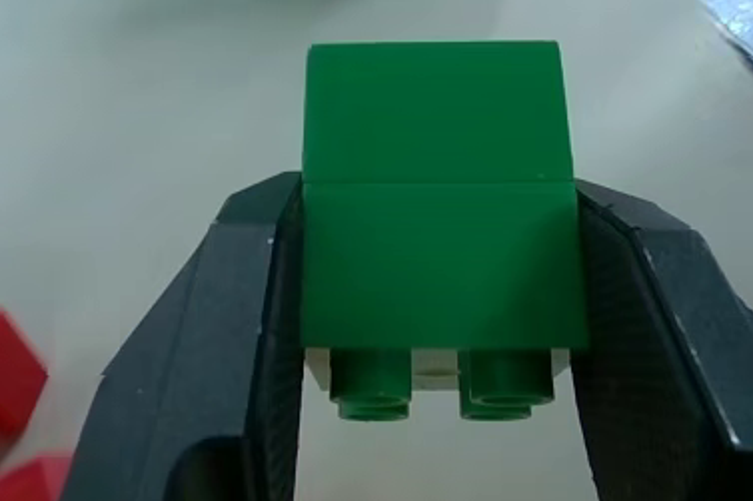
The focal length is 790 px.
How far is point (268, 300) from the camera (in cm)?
6.8
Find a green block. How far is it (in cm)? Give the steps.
Pixel: (436, 112)
Edges: (306, 112), (564, 112)
Span in pixels = 564 − 306 = 258 px
True span ≈ 3.1 cm
Distance from the camera = focal length × true span / span in pixels = 790 × 3.1 / 258 = 9.5 cm
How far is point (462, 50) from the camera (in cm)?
9.8
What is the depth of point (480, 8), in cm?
30.9
